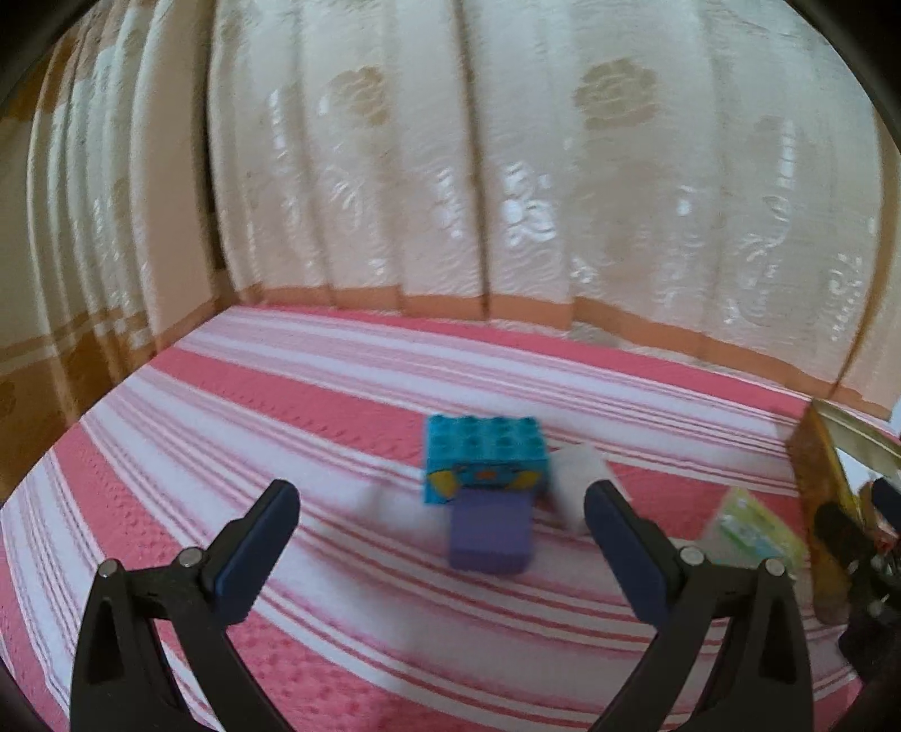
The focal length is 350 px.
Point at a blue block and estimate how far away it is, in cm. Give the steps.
Pixel: (502, 453)
Endpoints: (425, 459), (548, 459)
Span in pixels = 548 - 425 = 123 px
Physical span ≈ 6.1 cm
Depth = focal length × physical span / span in pixels = 350 × 6.1 / 123 = 17.4 cm
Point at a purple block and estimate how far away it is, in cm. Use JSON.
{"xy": [489, 522], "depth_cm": 15.3}
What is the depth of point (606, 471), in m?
0.175
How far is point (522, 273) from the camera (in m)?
0.317
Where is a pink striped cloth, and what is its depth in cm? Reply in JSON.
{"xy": [361, 634], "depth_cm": 12.2}
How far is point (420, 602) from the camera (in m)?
0.137
